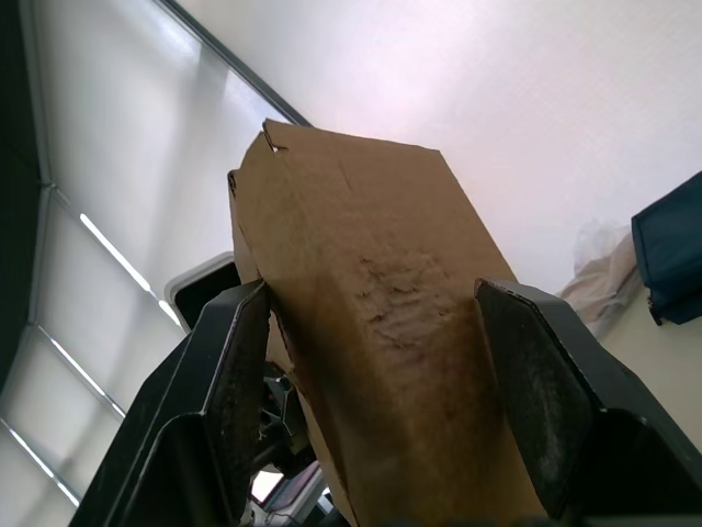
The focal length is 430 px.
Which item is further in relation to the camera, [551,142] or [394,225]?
[551,142]

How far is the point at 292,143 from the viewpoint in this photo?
102 millimetres

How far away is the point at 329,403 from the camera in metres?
0.090

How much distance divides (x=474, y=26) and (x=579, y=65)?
0.176 meters

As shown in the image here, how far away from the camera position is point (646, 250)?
457 millimetres

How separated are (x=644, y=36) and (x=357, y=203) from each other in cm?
68.2

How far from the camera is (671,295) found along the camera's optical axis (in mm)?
412

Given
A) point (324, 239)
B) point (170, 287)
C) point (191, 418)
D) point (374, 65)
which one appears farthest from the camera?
point (374, 65)

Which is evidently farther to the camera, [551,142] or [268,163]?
[551,142]

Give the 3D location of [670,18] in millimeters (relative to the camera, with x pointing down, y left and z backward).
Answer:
(-313, -413, -550)

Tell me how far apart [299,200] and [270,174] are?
12 millimetres

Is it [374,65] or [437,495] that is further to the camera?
[374,65]

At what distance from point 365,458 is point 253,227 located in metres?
0.058

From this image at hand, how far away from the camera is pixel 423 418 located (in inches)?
3.16

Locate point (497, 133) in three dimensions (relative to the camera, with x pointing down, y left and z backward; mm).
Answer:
(-224, -258, -757)

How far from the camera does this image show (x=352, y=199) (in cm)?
10.1

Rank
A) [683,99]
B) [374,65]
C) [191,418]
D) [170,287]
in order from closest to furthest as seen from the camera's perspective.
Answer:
1. [191,418]
2. [170,287]
3. [683,99]
4. [374,65]

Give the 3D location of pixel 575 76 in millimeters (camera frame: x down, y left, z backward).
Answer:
(-280, -341, -649)

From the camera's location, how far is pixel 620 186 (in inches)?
27.15

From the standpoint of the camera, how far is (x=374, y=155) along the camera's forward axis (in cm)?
11.9

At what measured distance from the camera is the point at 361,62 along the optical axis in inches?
32.20

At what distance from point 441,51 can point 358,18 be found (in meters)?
0.174

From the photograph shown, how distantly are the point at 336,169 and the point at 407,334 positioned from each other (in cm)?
4.3
